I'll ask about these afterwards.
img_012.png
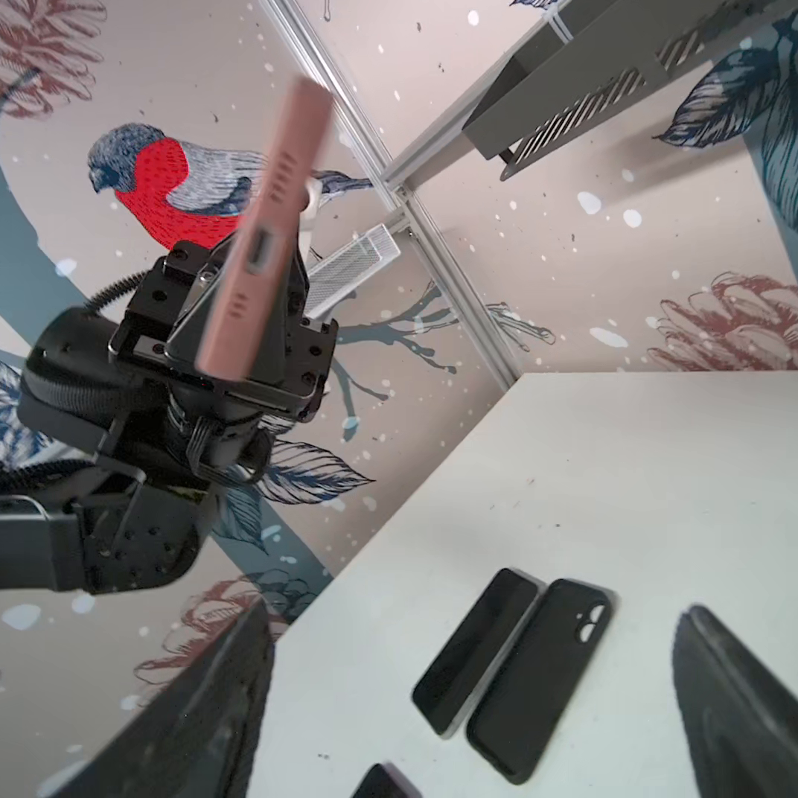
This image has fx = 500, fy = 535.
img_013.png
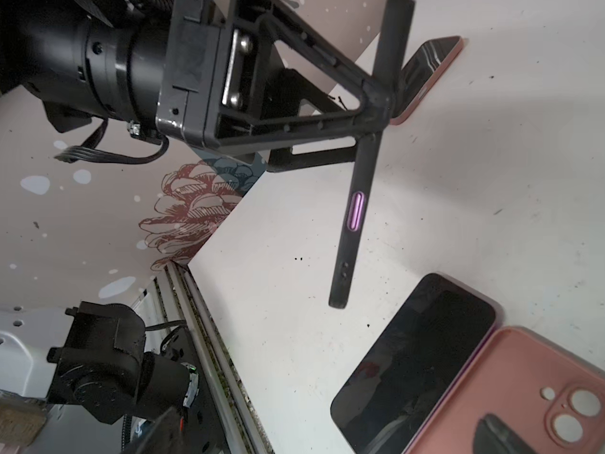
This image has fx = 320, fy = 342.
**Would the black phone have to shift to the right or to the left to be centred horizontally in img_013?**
left

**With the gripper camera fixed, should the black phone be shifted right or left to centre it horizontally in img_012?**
left

